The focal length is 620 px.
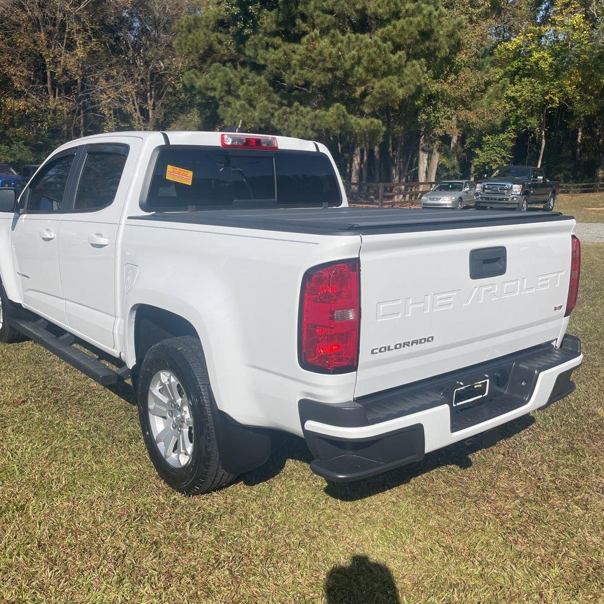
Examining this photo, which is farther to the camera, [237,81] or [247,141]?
[237,81]

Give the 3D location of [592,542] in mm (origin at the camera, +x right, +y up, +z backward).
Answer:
(1469, -1216, -3127)

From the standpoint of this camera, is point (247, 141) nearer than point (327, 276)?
No

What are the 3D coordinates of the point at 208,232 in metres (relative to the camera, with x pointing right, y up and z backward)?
(-0.47, 0.34, -3.08)

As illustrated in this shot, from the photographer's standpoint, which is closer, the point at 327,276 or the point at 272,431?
the point at 327,276

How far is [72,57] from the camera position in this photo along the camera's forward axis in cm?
2586

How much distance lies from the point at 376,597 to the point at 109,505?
154 cm

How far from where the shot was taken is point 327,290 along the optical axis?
2.56 meters

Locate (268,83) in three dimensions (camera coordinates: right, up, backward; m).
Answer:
(-1.40, 9.16, -25.89)

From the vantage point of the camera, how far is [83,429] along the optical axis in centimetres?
431

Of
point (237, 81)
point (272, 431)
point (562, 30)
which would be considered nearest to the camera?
point (272, 431)

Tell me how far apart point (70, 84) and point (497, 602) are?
3133cm

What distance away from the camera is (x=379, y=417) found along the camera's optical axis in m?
2.69

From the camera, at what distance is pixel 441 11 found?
23.6m

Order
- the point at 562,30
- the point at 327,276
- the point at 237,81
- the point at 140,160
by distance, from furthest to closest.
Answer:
1. the point at 562,30
2. the point at 237,81
3. the point at 140,160
4. the point at 327,276

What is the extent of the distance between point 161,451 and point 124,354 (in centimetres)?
71

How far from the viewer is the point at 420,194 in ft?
96.0

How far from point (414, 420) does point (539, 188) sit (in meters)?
27.5

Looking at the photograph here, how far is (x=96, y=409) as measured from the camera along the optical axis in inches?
184

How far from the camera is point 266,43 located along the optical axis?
993 inches

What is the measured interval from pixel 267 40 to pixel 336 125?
477 cm

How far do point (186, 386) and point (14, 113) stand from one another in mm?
26680

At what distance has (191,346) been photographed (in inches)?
130
